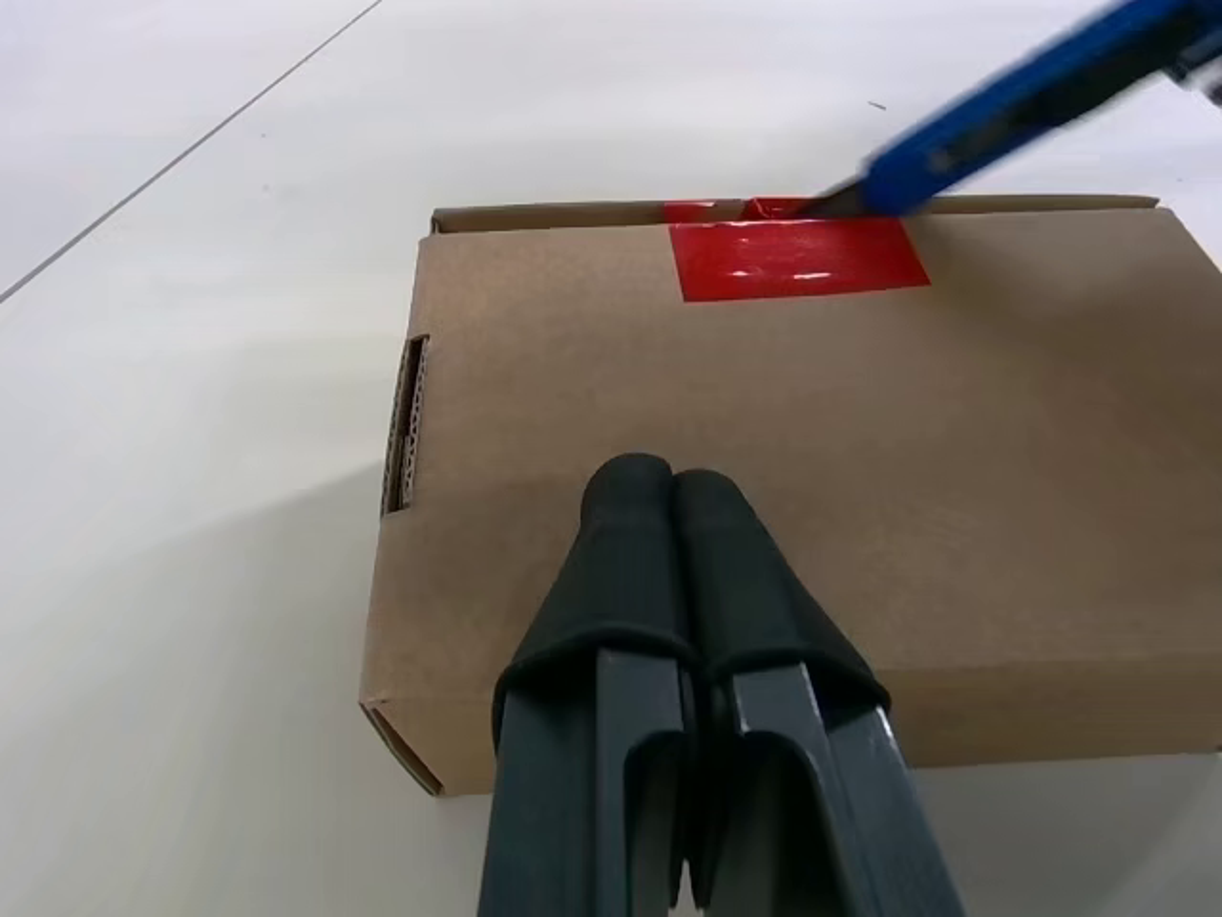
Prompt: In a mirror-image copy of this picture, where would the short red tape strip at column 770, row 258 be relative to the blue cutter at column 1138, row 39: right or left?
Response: right

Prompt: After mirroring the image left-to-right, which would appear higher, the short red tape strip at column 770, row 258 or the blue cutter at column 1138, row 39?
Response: the blue cutter

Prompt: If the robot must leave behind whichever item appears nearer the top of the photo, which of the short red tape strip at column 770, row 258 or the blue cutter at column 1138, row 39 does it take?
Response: the short red tape strip

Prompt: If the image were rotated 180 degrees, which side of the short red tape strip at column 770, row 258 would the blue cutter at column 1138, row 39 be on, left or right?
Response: left

